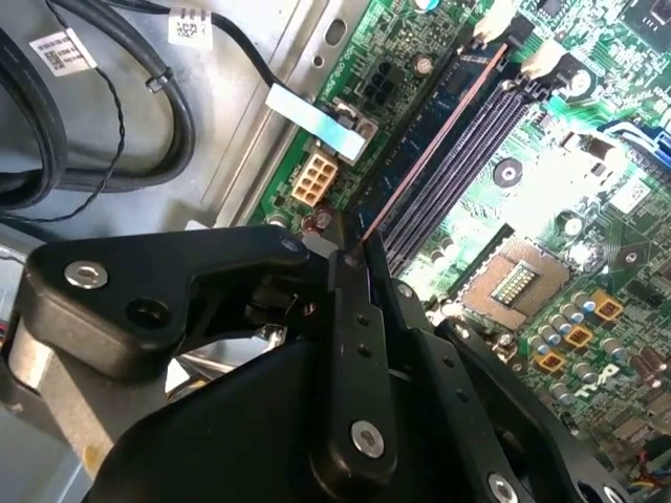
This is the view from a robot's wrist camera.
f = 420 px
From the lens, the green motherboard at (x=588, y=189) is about 17.0 cm away.
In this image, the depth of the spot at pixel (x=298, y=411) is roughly 7.2 cm.
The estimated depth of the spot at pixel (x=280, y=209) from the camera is 16.6 cm.
